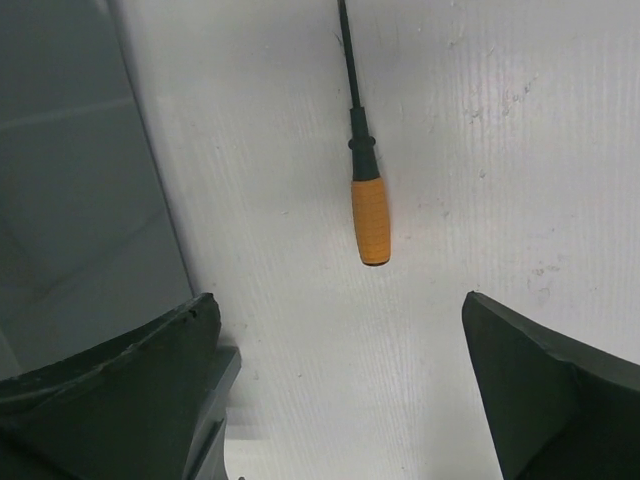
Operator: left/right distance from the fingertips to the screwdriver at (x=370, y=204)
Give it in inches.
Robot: Something like 0.6 in to the right.
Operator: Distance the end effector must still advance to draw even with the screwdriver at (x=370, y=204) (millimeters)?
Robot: 101 mm more.
